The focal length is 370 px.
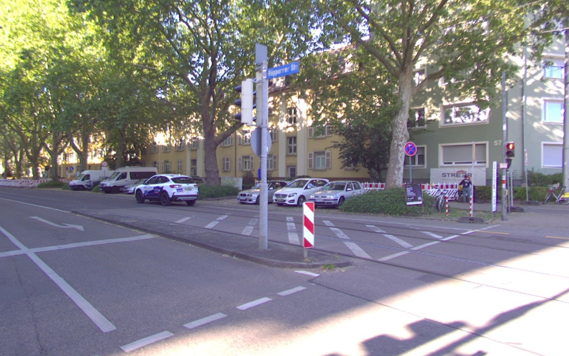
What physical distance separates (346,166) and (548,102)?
1471cm

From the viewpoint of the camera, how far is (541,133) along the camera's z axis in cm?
2569

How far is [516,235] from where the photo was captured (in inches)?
418

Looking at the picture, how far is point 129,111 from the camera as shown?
30.8 m

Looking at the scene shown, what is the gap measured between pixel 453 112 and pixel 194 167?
32.5m

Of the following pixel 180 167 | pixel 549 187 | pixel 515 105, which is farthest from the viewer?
pixel 180 167

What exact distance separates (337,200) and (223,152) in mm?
28015

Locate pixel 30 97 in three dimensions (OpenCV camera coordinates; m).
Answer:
(-30.57, -9.44, 41.80)

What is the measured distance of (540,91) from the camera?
25.7 meters

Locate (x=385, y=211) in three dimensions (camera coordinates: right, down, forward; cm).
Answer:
(440, 144, 1658)

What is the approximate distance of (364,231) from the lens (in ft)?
36.0

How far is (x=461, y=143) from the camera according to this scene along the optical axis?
2673cm

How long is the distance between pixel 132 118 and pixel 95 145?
43338 mm

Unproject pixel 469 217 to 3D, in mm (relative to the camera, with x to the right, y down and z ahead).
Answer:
(7730, 1591, 16181)

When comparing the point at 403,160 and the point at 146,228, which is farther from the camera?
the point at 403,160

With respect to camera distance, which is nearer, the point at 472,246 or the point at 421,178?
the point at 472,246

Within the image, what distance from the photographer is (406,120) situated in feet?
62.0

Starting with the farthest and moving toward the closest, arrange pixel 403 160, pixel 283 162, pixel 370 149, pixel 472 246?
pixel 283 162 → pixel 370 149 → pixel 403 160 → pixel 472 246

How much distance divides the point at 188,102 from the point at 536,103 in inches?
1074

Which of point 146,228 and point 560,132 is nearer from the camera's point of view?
point 146,228

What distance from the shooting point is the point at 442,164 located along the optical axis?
91.0 ft

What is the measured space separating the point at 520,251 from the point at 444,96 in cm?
2167

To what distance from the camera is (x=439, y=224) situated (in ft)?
44.8
